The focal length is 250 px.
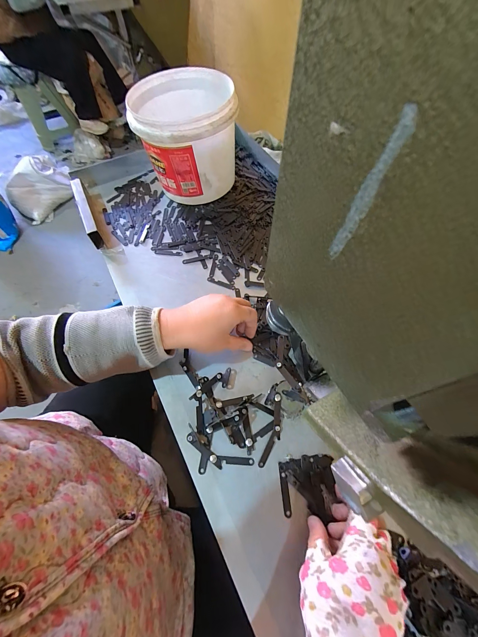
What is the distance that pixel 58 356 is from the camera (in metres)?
0.292

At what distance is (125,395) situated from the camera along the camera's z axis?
1.955 feet

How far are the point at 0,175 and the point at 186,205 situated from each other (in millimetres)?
2318

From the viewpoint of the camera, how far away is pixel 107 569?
20.9cm

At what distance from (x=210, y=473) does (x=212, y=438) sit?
37 millimetres

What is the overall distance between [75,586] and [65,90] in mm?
2556

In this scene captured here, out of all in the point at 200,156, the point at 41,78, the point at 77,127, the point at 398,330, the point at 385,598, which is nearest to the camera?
the point at 398,330

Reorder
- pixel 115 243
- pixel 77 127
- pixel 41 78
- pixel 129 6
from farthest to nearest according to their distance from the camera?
pixel 77 127 → pixel 41 78 → pixel 129 6 → pixel 115 243

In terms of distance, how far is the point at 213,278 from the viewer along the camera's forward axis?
0.441 m

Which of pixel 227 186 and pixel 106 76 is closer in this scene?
pixel 227 186

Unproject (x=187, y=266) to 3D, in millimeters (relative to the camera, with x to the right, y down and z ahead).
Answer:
(-92, -92, 453)

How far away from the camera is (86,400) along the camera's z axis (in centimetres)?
56.4

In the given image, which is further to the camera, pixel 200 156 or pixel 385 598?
pixel 200 156

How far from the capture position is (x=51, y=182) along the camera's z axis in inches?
63.66

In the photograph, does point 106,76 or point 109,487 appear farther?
point 106,76

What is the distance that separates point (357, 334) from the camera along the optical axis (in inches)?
3.45

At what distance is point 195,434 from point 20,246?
1.829 metres

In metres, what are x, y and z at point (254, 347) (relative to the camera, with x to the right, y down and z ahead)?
(0.023, 0.043, 0.378)

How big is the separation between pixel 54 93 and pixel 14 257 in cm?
122.1

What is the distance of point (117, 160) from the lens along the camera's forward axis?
1.880 ft

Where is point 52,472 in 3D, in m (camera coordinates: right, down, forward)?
(-0.162, 0.133, 0.221)

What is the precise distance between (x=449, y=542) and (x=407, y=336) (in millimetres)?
76

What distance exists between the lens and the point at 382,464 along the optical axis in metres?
0.120
